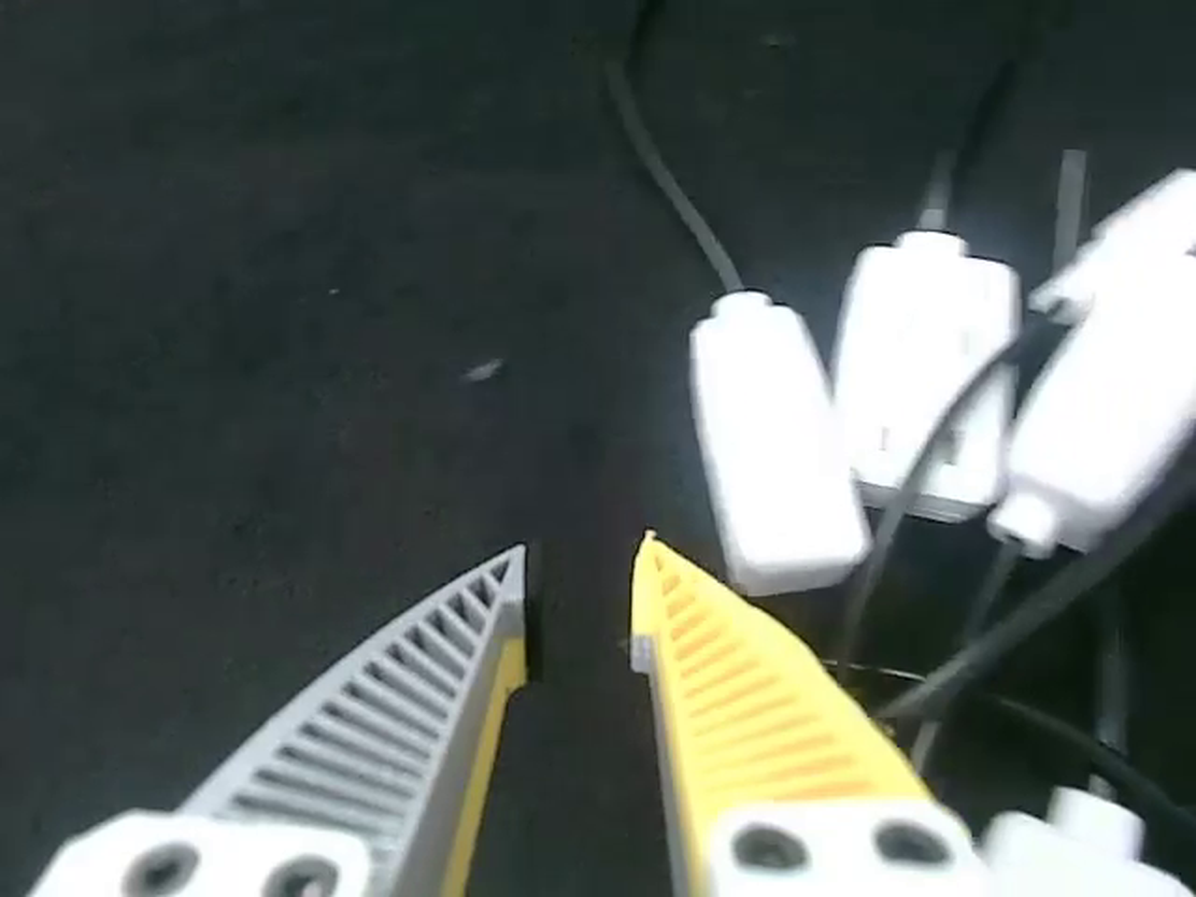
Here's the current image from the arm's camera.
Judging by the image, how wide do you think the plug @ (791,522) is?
2 centimeters
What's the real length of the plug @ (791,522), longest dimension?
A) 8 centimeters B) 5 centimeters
B)
